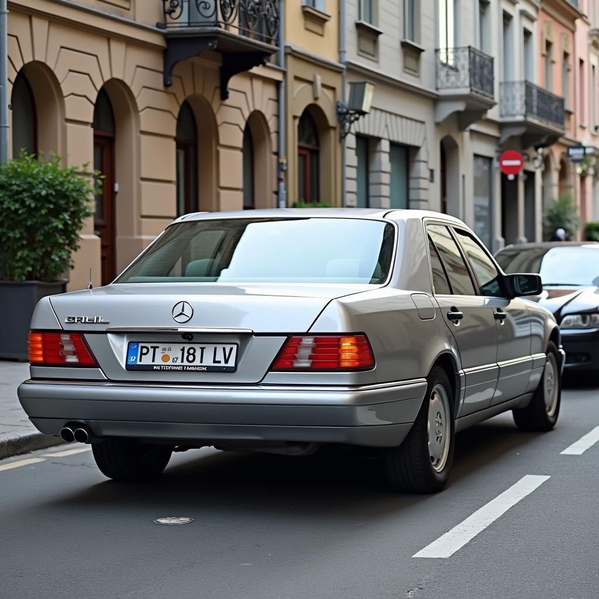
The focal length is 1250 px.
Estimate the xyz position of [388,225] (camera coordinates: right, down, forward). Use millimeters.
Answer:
(487, -406, 6855)

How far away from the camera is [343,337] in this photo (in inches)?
227

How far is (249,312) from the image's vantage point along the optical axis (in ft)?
19.2

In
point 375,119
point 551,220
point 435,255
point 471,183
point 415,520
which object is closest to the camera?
point 415,520

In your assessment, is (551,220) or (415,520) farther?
(551,220)

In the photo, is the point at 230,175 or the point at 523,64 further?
the point at 523,64

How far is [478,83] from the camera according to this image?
99.7ft

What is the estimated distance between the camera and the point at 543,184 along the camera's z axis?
1646 inches

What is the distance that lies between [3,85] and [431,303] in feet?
29.8

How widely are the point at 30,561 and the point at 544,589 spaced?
2101mm

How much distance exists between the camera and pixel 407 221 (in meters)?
6.93

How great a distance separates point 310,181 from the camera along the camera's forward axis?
24.1m

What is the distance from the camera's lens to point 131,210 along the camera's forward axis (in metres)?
17.8

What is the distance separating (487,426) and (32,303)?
5.87m

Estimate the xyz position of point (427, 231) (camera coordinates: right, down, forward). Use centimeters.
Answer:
(74, -39, 718)

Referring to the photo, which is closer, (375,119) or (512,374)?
(512,374)

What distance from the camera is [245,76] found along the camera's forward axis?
2072cm

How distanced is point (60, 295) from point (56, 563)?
1650 mm

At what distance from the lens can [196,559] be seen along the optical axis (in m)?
5.21

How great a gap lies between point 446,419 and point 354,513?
92 cm

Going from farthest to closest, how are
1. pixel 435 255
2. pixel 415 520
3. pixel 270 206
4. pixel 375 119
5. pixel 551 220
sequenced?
1. pixel 551 220
2. pixel 375 119
3. pixel 270 206
4. pixel 435 255
5. pixel 415 520

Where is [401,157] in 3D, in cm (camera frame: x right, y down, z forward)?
(233, -324, 2848)

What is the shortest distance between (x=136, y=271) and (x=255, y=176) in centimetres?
1507
